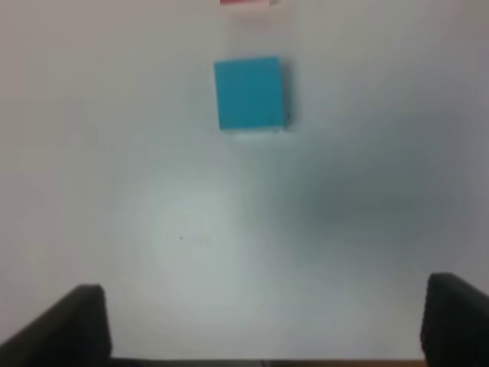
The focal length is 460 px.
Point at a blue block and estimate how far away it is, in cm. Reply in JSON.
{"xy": [250, 92], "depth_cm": 28.1}
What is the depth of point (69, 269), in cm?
33.9
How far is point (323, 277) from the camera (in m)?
0.318
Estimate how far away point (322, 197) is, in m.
0.317
